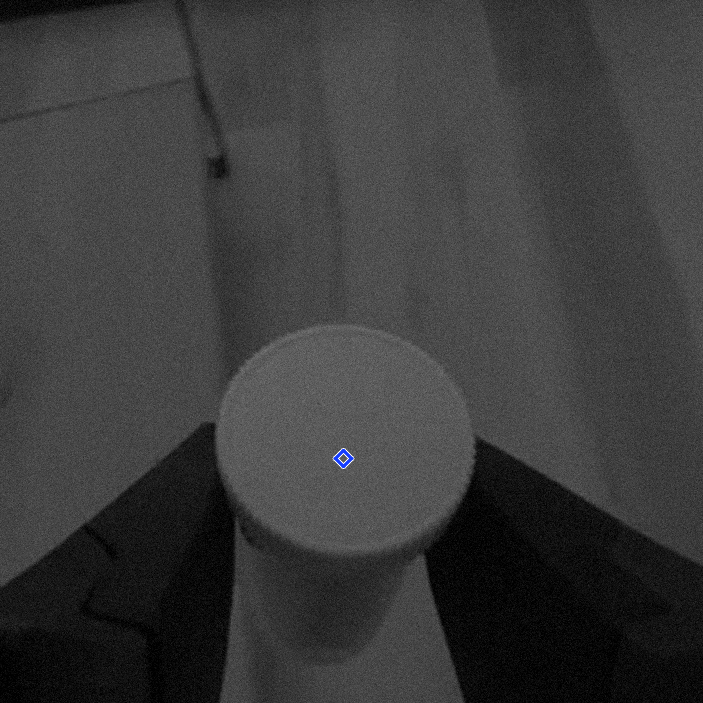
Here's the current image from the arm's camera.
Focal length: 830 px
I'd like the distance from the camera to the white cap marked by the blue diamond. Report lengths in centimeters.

8.4 cm.

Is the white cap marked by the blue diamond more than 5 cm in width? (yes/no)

No.

